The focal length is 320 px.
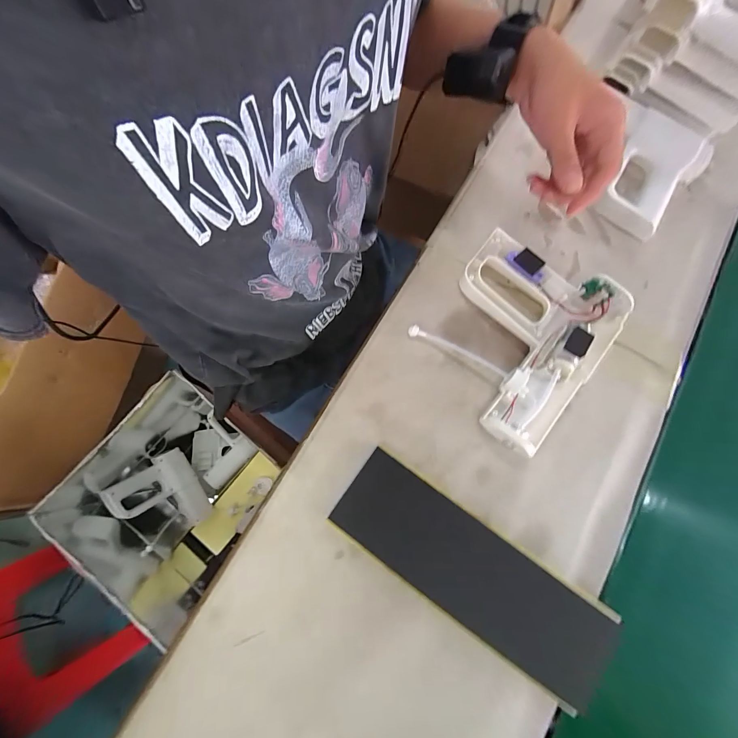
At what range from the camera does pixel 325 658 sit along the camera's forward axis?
0.32 meters

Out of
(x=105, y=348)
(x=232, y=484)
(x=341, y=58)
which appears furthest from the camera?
(x=232, y=484)

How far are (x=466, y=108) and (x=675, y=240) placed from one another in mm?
380

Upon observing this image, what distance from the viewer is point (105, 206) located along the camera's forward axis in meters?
0.17

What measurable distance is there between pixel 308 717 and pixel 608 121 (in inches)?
23.85

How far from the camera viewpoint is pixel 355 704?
12.20 inches

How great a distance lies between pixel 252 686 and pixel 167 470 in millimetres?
641

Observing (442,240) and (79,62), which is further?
(442,240)

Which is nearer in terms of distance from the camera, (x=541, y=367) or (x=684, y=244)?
(x=541, y=367)

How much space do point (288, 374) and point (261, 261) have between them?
204mm

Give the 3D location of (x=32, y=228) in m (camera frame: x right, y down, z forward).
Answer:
(-0.236, -0.099, 0.226)

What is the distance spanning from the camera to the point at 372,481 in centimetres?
41.1

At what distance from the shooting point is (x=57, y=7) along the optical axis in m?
0.11

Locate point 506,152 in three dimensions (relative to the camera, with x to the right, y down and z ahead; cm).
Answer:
(19.2, -30.1, 44.9)

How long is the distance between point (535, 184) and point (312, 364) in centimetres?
34.2

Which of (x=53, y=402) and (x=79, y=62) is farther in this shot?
(x=53, y=402)

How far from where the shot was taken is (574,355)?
34.3cm

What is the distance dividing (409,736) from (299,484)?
0.818 ft

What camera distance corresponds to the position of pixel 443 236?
16.52 inches

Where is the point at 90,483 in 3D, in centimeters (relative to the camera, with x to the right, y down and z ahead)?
(-63.0, 25.9, 73.0)

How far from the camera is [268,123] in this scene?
0.19m

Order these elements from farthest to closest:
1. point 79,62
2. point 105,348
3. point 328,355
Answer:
point 105,348 → point 328,355 → point 79,62

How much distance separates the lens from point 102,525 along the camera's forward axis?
2.386ft
